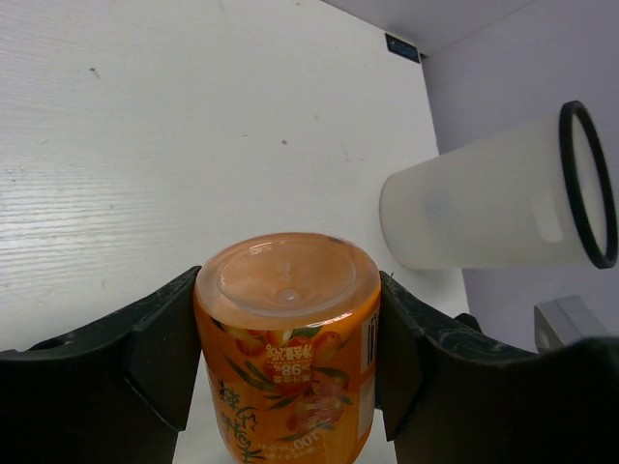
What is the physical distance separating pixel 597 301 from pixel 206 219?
639 millimetres

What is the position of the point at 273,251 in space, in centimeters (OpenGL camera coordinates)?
(-1.1, -0.6, -14.7)

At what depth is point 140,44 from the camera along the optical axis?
13.68 inches

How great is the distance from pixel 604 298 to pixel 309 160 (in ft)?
1.754

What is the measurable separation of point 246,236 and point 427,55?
609 millimetres

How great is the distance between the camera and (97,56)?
32.0 centimetres

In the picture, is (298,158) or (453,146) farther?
(453,146)

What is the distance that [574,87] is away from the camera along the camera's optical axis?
0.610 meters

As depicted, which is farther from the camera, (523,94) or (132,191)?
(523,94)

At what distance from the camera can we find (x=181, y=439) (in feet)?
0.232

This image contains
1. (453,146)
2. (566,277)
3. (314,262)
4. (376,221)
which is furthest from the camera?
(453,146)

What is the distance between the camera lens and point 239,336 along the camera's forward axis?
11.1 cm

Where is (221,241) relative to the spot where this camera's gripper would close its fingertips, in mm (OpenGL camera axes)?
(-74, 11, -227)

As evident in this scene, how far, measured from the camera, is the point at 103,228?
305 mm

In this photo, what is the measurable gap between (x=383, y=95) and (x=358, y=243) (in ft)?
0.864

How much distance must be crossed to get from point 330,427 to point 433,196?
1.400ft

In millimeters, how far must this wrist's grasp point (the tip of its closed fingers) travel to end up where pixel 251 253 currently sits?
18

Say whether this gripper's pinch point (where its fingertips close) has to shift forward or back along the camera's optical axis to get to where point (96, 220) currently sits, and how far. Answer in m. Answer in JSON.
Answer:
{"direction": "forward", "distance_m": 0.153}

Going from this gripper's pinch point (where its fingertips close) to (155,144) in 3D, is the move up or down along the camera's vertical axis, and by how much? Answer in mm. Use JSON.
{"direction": "up", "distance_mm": 100}

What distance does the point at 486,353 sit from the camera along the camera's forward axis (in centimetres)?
3.3

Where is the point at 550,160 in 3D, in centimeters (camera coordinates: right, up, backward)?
(25.4, 7.6, -38.4)

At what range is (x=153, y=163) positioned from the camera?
341 mm

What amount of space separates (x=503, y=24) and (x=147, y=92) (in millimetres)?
648

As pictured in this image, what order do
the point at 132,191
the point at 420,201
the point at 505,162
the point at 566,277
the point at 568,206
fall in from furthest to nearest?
the point at 566,277
the point at 420,201
the point at 505,162
the point at 568,206
the point at 132,191

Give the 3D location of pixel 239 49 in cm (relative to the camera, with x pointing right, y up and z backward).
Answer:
(-7.1, 20.9, -42.5)

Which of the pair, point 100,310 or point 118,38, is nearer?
point 100,310

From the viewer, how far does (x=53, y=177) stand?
0.939ft
